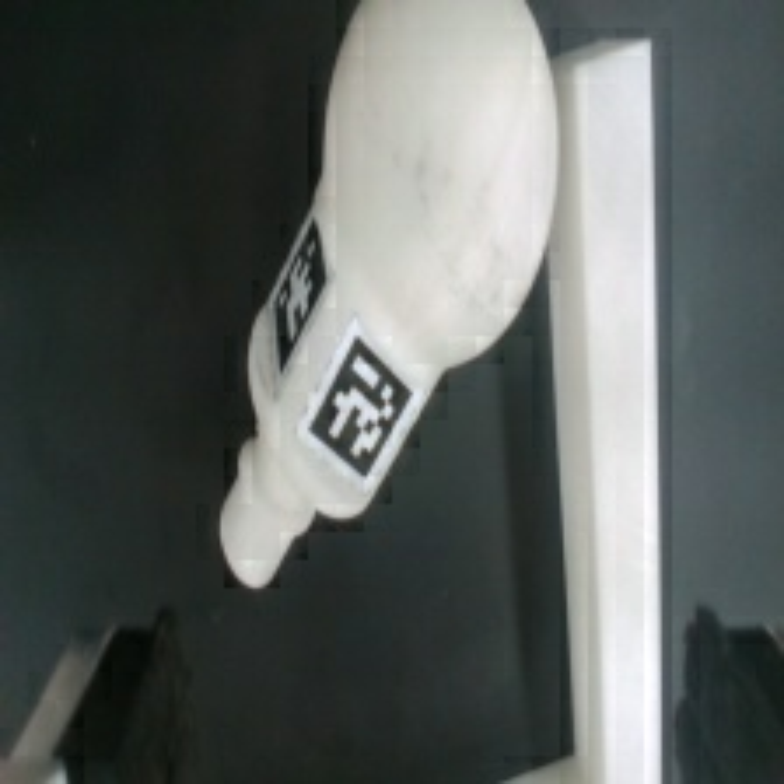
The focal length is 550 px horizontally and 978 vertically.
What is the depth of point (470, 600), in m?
0.21
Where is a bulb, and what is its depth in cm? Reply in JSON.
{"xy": [421, 243], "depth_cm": 12.3}
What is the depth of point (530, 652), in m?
0.21
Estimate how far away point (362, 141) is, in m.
0.12
